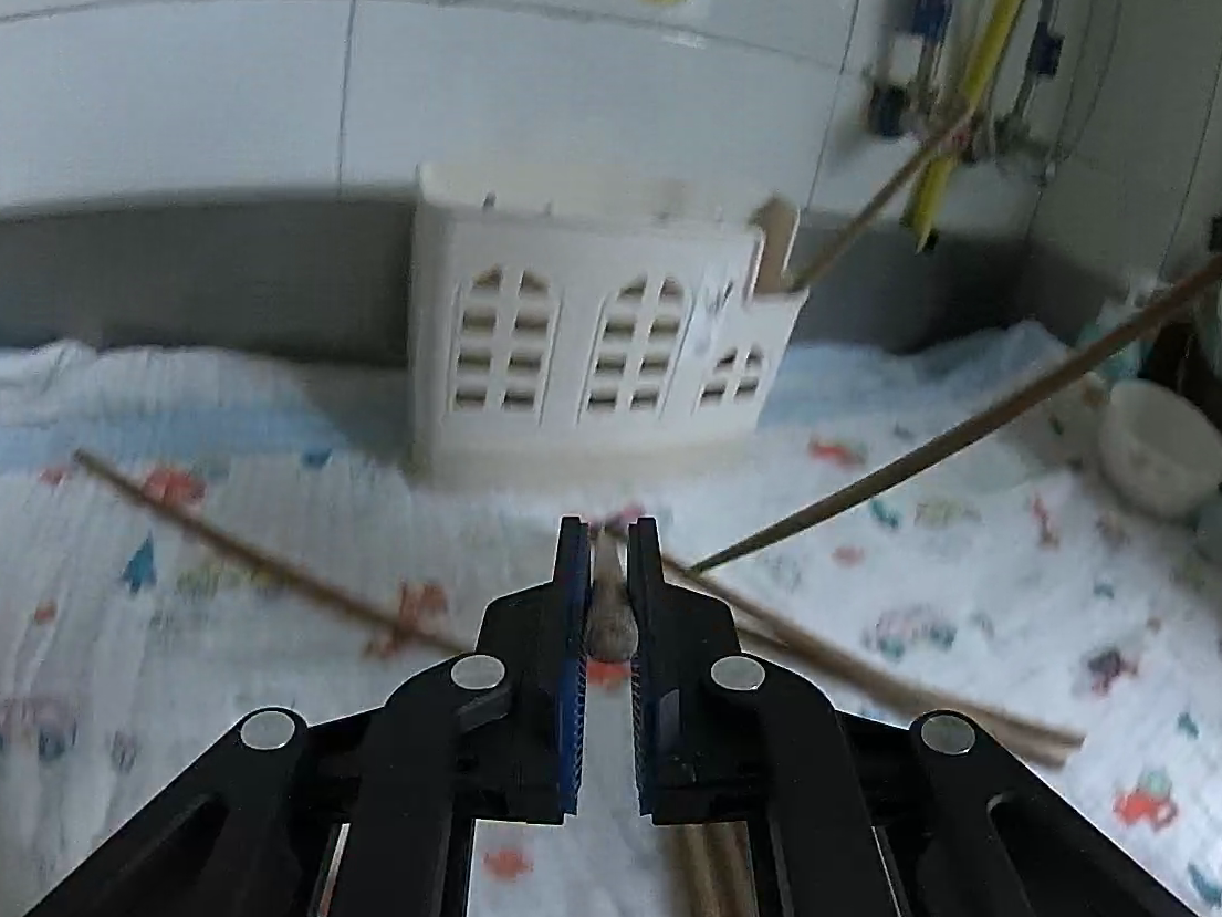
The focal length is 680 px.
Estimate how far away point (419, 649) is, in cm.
23.6
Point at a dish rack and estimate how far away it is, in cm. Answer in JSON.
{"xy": [595, 316], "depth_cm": 29.2}
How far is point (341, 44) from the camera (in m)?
0.312
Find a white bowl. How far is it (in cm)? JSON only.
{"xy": [1186, 451], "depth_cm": 41.2}
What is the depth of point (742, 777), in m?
0.065
